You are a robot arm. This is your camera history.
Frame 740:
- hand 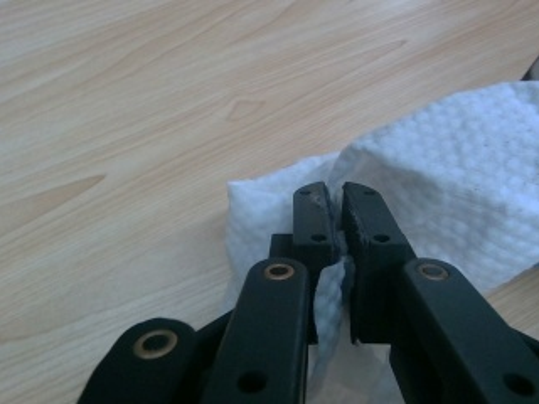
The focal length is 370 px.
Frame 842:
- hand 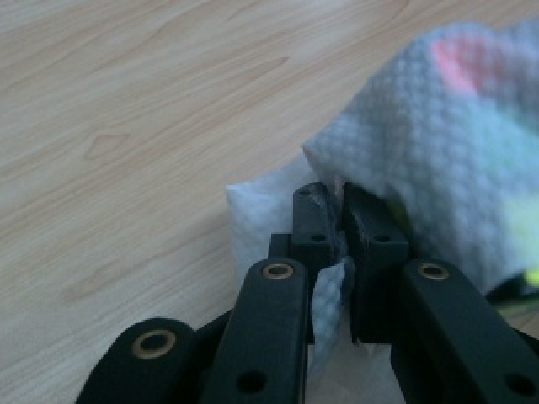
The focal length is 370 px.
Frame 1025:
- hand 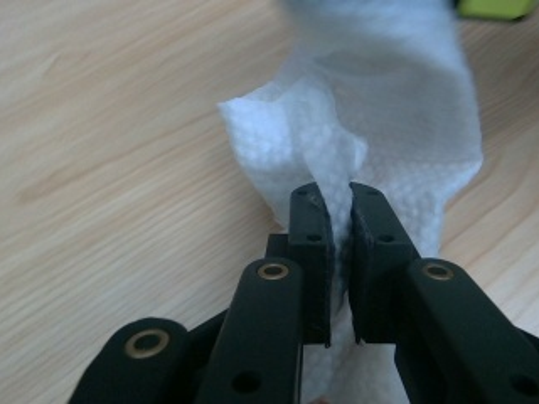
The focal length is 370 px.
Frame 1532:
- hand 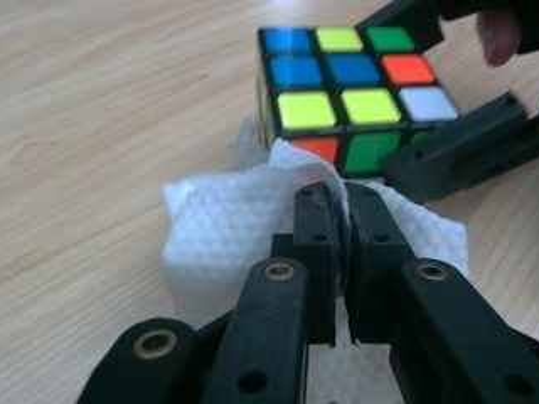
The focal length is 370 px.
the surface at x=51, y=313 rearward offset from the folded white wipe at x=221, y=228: 5 centimetres
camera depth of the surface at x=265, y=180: 9 centimetres
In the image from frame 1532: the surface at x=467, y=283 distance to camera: 6 centimetres
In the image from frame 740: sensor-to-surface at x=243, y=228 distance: 11 centimetres
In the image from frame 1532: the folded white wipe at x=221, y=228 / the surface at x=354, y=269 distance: 3 centimetres
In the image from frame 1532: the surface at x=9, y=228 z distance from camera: 16 centimetres
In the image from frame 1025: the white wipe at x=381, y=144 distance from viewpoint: 11 centimetres
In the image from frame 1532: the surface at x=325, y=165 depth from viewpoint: 9 centimetres
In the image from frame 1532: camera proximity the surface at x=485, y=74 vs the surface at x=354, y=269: the surface at x=354, y=269
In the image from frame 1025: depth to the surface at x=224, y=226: 13 centimetres
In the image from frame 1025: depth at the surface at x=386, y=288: 7 centimetres
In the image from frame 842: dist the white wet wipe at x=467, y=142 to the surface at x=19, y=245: 16 centimetres
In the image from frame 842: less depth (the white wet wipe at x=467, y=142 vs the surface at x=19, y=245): the white wet wipe at x=467, y=142
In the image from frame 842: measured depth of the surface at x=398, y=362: 7 centimetres
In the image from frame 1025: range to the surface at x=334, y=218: 9 centimetres
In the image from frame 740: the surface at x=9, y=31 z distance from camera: 23 centimetres
